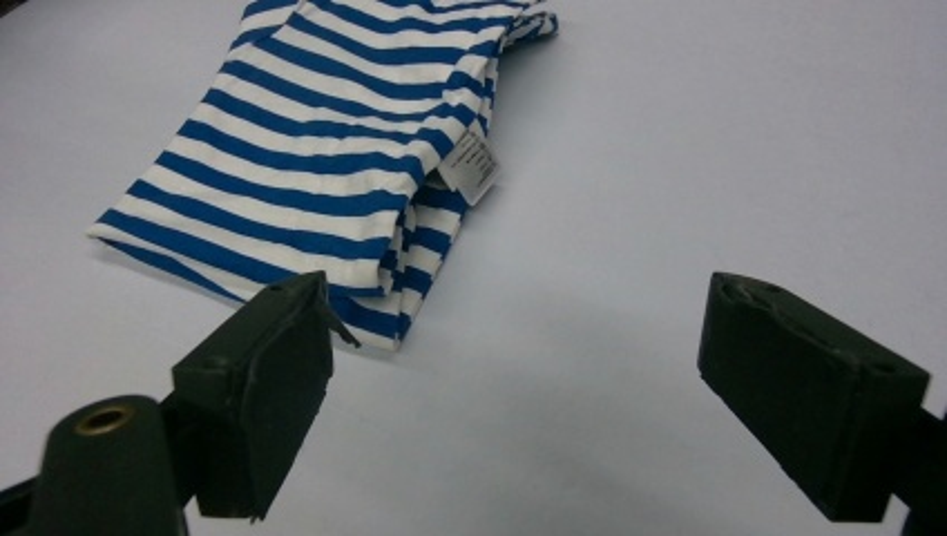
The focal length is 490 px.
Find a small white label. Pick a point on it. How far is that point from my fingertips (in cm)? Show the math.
Where the fingertips would meet: pixel (511, 295), depth ≈ 11.2 cm
Small white label: pixel (470, 166), depth ≈ 19.9 cm
Forward = object depth - fingertip depth = 19.9 - 11.2 = 8.7 cm
Right of the fingertips ≈ -1.0 cm
Down from the fingertips ≈ -4.8 cm
Total distance = √(forward² + right² + down²) = √(8.7² + (-1.0)² + (-4.8)²) = 10.0 cm
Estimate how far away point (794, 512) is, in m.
0.145
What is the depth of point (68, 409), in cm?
17.5
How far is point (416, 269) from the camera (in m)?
0.192
